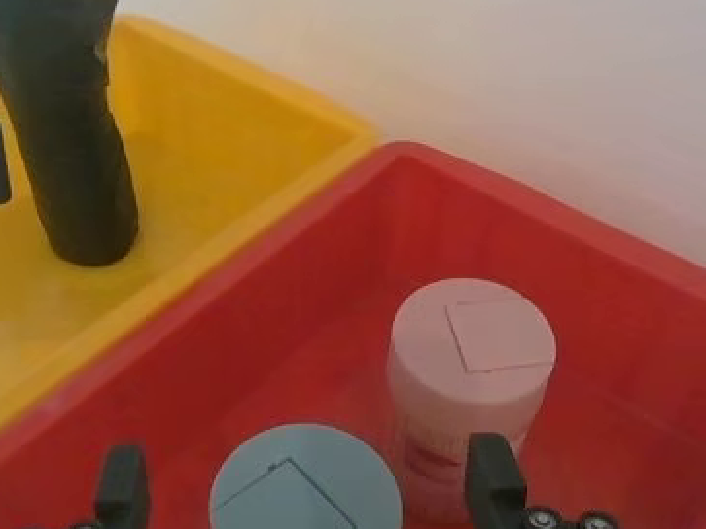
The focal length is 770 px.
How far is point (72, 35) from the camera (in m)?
0.28
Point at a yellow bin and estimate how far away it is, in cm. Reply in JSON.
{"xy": [234, 115], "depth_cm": 38.3}
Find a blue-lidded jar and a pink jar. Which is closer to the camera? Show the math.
Blue-lidded jar: pixel (304, 526), depth ≈ 19.2 cm
Pink jar: pixel (469, 387), depth ≈ 22.5 cm
Compare the depths: 19.2 < 22.5
Closer to the camera: blue-lidded jar
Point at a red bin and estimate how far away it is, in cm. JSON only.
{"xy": [582, 222], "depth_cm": 29.6}
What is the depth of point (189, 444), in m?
0.30
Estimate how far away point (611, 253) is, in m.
0.28
